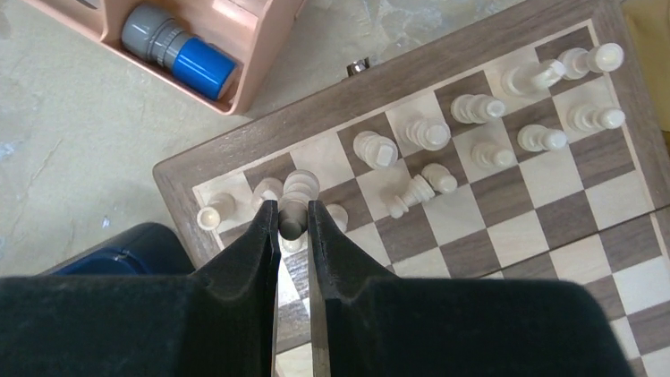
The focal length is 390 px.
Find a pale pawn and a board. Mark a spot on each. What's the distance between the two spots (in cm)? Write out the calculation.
Pale pawn: at (539, 139), depth ~ 20.7 cm
Board: at (521, 211), depth ~ 23.2 cm
Difference in the image plane ~ 4.2 cm
Depth difference = 23.2 - 20.7 = 2.5 cm
Distance = sqrt(difference in the image plane**2 + depth difference**2) = sqrt(4.2**2 + 2.5**2) = 4.9 cm
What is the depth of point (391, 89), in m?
0.226
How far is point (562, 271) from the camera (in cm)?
23.7
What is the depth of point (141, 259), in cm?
22.1
